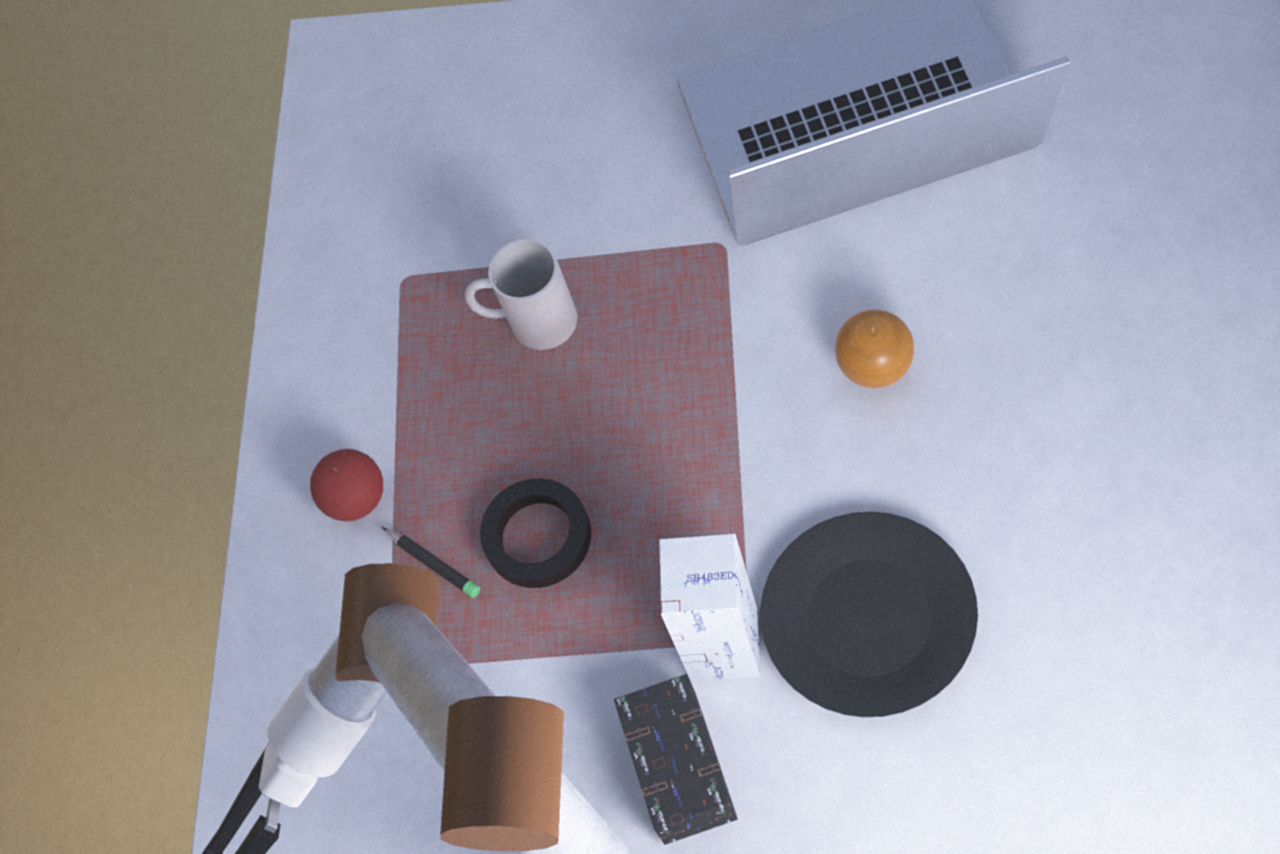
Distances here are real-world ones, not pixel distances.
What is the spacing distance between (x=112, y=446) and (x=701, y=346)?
143.2 centimetres

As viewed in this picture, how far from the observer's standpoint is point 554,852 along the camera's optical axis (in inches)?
46.19

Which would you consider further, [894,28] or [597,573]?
[894,28]

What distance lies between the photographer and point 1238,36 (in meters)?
2.03

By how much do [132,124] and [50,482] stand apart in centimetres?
70.8

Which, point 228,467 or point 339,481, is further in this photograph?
point 228,467

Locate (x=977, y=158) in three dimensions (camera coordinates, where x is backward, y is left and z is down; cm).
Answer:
(-197.9, -36.7, -29.2)

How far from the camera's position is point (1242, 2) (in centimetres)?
204.5

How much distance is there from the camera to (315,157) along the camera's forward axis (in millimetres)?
2155

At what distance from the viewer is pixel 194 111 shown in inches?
130.13

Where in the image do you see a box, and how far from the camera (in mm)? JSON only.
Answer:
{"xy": [709, 607], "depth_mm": 1623}

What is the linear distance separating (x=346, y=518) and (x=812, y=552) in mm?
489

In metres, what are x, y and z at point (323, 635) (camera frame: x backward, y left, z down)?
(-1.895, 0.330, 0.217)

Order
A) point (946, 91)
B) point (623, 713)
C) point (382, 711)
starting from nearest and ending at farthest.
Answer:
1. point (623, 713)
2. point (382, 711)
3. point (946, 91)

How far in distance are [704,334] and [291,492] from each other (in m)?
0.48

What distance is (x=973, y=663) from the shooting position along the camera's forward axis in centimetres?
177.6

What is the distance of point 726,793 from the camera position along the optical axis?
1.69 meters

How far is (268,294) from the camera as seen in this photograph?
208.4 cm
